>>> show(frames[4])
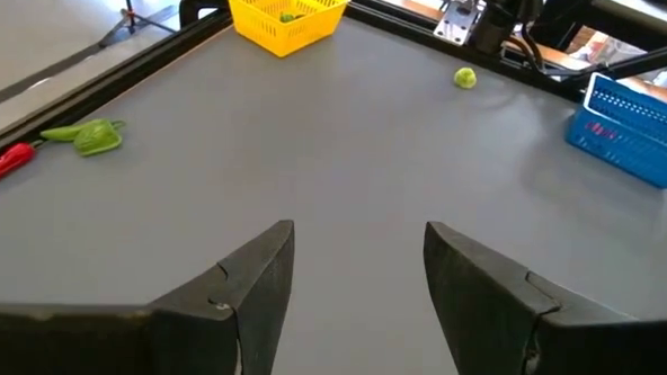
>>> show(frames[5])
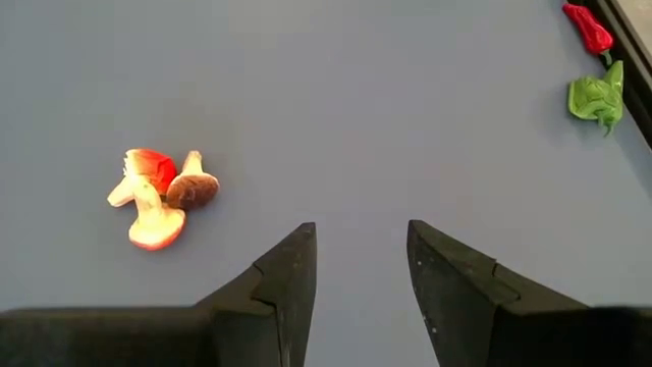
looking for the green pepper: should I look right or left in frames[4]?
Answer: left
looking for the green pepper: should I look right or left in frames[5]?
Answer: right
